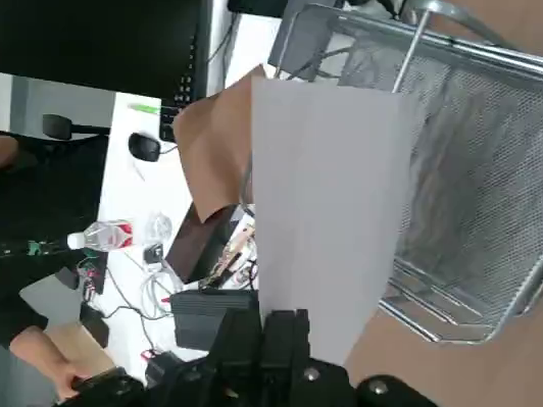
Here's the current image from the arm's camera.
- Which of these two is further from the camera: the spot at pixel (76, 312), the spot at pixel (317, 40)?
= spot at pixel (76, 312)
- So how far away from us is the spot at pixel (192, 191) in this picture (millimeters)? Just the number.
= 788
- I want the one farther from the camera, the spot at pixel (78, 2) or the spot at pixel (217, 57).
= spot at pixel (217, 57)
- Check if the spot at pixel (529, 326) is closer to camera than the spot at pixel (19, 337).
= Yep
